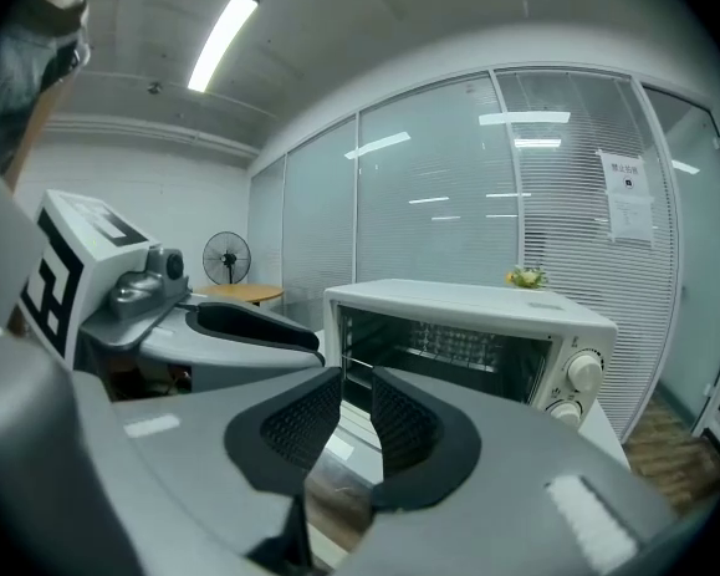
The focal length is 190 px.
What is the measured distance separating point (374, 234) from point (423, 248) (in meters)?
0.38

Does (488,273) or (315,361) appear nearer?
(315,361)

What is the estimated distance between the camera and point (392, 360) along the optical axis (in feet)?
1.53

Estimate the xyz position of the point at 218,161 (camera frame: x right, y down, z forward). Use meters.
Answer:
(-2.265, -1.999, 2.163)

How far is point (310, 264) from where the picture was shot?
178.6 centimetres

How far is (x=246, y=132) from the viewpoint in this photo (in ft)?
7.21

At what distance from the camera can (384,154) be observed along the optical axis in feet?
3.88

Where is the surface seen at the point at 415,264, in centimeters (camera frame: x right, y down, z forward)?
(36.1, -15.0, 117.5)

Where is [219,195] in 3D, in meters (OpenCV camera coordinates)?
(-2.196, -1.414, 2.302)

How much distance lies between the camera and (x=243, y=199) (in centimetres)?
257.4

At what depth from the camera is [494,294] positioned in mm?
301

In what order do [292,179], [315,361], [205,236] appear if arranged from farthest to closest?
1. [205,236]
2. [292,179]
3. [315,361]

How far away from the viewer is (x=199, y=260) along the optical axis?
7.326 ft

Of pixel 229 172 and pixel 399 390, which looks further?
pixel 229 172

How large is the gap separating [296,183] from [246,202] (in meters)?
1.47

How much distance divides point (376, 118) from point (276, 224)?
159.7 centimetres

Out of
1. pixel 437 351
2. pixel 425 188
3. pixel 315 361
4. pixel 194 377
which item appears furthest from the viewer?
pixel 425 188

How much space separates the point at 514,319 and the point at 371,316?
0.29 metres

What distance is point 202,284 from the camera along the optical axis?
2.29 m

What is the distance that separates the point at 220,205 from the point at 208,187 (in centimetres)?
36.0

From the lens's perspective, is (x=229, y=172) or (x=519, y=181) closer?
(x=519, y=181)

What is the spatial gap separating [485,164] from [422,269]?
0.74m

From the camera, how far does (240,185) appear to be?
2510mm
